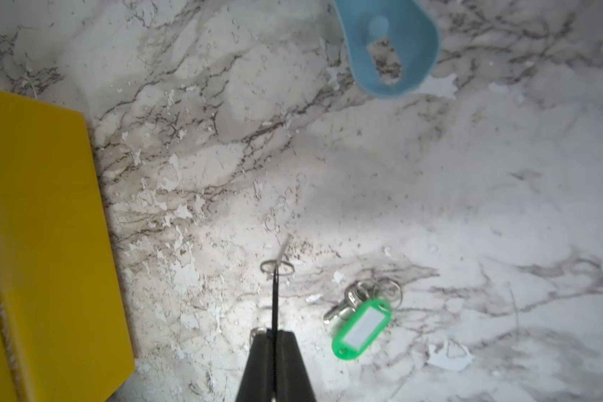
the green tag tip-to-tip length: 2 in.
